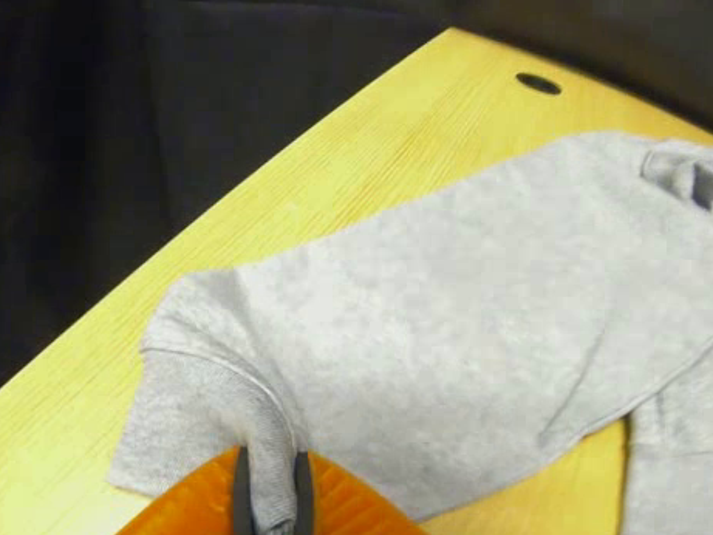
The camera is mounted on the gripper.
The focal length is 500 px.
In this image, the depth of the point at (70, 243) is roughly 568 mm.
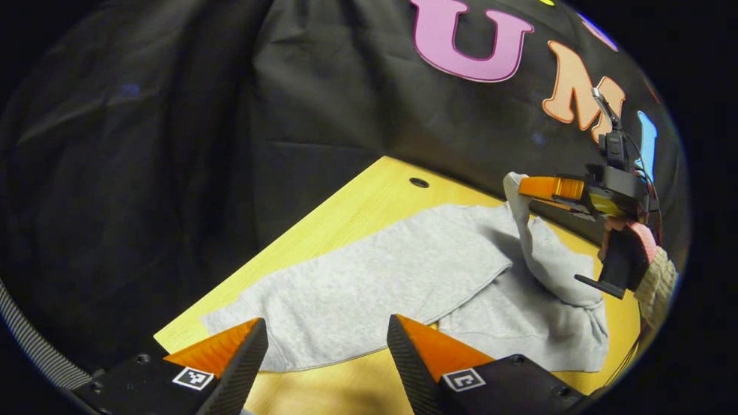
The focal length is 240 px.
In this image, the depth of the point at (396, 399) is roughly 153 mm.
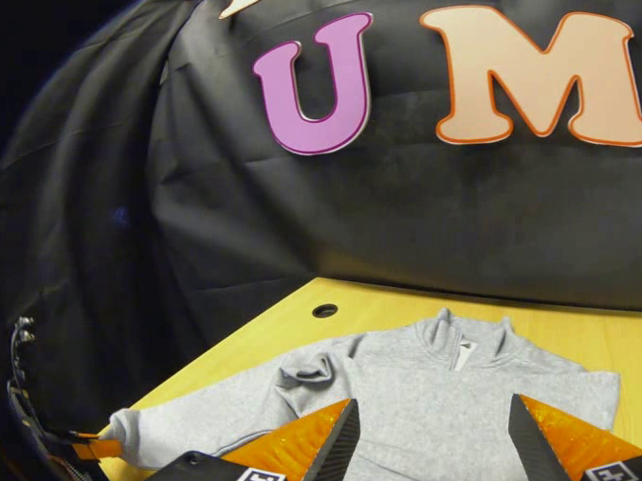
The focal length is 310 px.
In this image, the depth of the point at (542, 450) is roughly 60 mm.
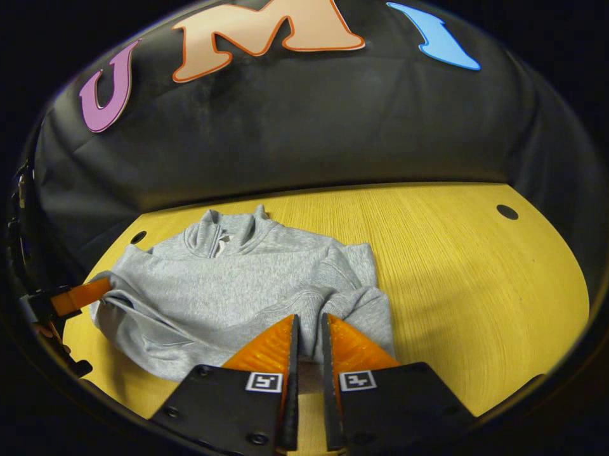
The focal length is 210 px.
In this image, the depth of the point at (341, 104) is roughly 280 mm.
